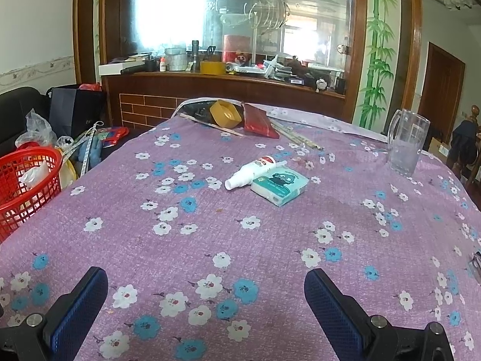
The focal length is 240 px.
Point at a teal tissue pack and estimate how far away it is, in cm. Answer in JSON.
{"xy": [280, 185], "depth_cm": 31.4}
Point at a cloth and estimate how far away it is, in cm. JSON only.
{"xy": [205, 339], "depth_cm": 16.6}
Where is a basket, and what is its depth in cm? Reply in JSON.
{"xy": [19, 202], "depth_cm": 24.5}
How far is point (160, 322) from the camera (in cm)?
17.6
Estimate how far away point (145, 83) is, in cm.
101.9
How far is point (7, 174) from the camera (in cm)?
35.5
